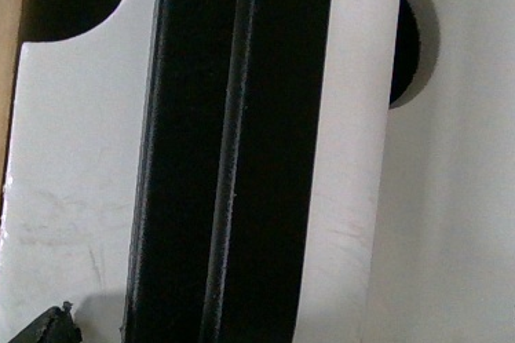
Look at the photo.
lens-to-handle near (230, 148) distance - 3.6in
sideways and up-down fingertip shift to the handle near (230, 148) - 0.3in to the left, 1.1in up
